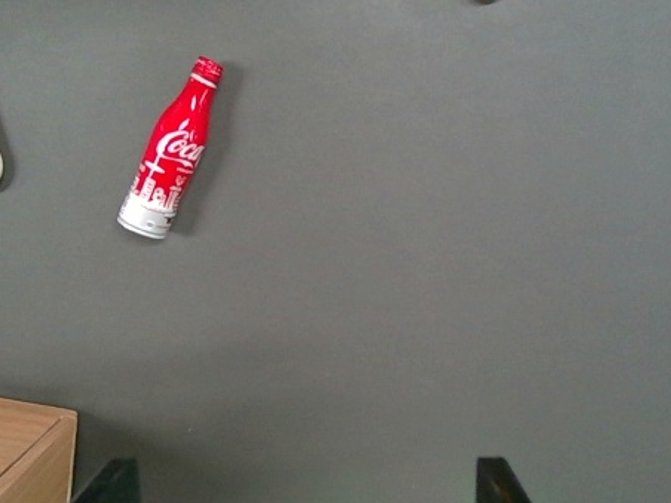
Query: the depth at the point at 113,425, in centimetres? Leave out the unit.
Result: 68.1
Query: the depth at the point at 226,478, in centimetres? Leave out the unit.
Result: 69.8
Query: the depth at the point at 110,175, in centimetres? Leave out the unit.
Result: 62.1
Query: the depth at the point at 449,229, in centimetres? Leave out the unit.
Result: 63.8
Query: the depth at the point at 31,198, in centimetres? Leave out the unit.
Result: 62.4
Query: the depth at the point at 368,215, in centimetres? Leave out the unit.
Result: 63.4
